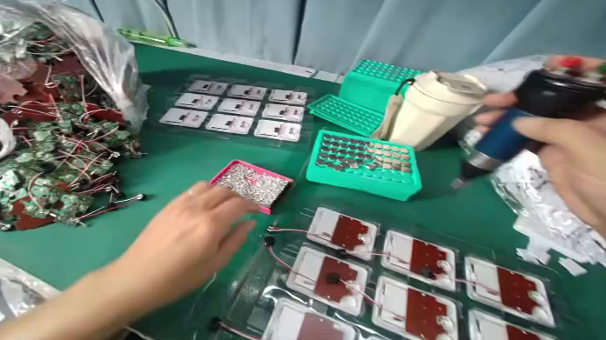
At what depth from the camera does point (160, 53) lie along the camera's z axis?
564 mm

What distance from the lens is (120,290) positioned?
0.182 m

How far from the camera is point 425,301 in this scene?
303mm

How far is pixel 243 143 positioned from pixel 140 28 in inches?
24.44

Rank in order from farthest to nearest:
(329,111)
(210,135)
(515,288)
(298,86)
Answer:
(298,86) → (329,111) → (210,135) → (515,288)

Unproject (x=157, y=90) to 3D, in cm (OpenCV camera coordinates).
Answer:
(-27.9, -20.1, 47.0)

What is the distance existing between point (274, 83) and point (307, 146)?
227 millimetres

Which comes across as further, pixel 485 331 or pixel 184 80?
pixel 184 80

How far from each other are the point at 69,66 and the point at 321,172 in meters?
0.371

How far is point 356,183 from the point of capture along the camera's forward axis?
0.362 m

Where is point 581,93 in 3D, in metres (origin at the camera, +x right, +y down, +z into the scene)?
(0.166, -0.064, 0.190)

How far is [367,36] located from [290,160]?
39.8 cm

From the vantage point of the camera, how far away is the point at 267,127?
0.439 meters

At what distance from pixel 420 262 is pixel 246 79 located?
48.5cm

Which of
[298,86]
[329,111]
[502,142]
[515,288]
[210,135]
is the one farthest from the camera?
[298,86]

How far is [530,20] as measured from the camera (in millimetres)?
460

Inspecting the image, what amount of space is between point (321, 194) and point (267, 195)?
2.87 inches

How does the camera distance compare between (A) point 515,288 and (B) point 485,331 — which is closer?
(B) point 485,331

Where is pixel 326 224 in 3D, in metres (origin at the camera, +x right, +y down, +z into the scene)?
(0.023, 0.080, 0.336)

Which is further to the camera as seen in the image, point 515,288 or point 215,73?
point 215,73

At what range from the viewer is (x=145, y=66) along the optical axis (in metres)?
0.519

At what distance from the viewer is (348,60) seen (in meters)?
0.602

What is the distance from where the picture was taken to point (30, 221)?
0.277 metres
